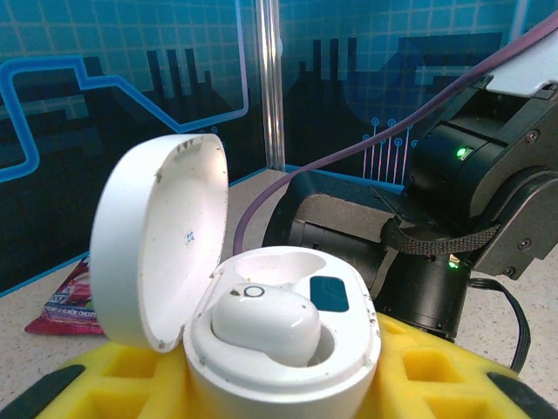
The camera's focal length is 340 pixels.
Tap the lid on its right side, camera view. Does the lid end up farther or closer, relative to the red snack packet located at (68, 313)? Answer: closer
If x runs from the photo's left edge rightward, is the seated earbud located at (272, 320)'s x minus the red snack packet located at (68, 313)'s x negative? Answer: no
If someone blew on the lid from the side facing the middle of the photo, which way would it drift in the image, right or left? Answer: left
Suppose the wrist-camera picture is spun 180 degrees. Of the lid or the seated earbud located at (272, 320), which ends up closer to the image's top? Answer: the seated earbud
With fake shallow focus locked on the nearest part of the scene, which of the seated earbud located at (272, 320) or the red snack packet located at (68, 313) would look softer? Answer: the red snack packet
